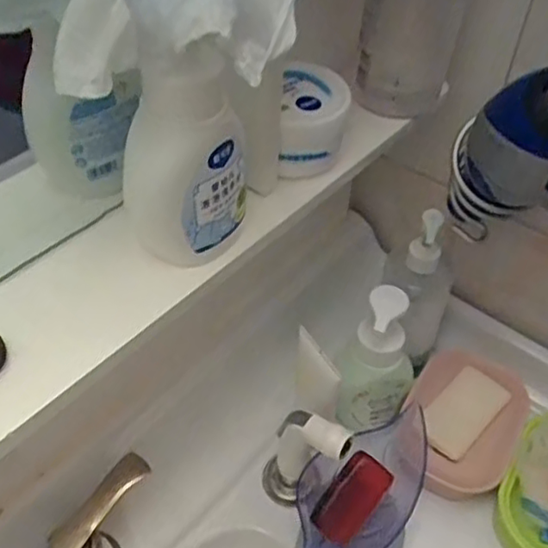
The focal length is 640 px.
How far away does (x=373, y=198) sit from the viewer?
0.774 meters

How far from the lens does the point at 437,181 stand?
0.689 m

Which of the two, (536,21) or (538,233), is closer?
(536,21)

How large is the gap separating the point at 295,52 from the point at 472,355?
0.369 metres

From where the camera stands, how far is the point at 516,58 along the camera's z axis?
57.7cm

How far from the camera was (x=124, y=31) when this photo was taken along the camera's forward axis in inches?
11.04

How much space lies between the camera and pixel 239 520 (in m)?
0.607

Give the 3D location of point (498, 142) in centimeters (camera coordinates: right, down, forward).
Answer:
(16.1, -9.4, 45.6)

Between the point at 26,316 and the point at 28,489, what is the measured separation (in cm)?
23.7

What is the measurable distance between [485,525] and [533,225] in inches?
11.07

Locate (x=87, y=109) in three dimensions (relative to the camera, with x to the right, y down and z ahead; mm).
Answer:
(-119, -104, 400)

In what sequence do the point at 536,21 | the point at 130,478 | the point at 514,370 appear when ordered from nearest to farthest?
the point at 536,21 < the point at 130,478 < the point at 514,370

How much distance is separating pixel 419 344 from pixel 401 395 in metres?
0.059

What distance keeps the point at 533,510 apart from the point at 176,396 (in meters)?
0.343

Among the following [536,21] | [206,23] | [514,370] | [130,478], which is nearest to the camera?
[206,23]

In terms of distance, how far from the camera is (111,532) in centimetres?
57.0

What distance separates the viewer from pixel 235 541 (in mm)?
604

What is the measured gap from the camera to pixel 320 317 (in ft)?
2.398

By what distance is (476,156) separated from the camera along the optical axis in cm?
49.4

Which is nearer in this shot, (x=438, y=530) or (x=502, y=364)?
(x=438, y=530)

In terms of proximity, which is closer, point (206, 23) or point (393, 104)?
point (206, 23)

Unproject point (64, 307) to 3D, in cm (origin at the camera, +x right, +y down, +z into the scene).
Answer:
(-12.0, 1.9, 36.2)

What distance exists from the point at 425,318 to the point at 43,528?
392 mm
